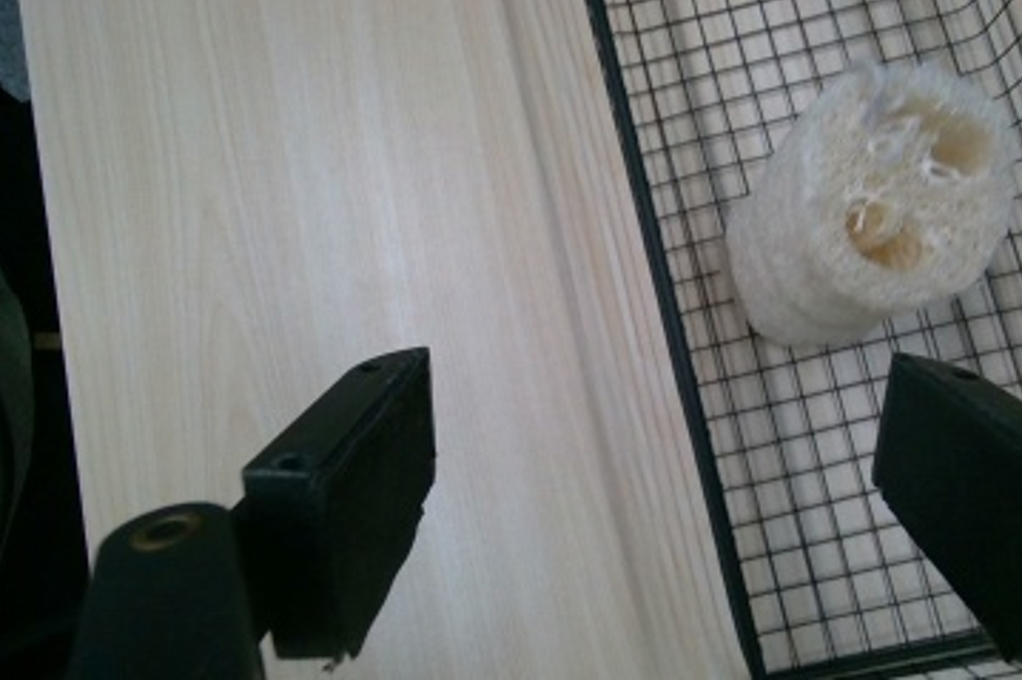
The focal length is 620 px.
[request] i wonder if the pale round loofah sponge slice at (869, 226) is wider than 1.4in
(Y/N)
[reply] Y.
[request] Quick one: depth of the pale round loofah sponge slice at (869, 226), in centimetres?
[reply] 15.5
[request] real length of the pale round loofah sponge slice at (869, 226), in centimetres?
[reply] 9.2
